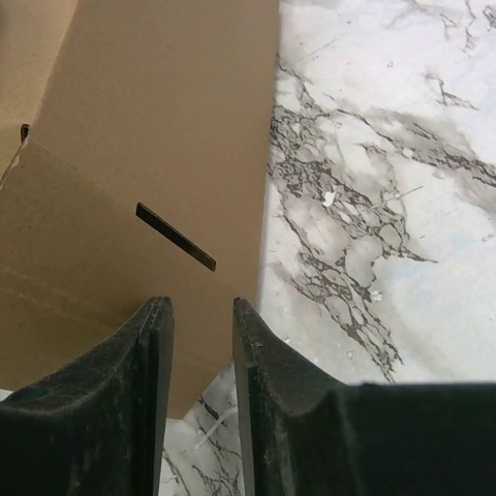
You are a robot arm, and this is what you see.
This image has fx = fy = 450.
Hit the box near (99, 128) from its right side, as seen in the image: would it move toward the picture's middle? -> no
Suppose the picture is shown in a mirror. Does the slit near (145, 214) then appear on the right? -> yes
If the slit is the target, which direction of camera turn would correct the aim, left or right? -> left
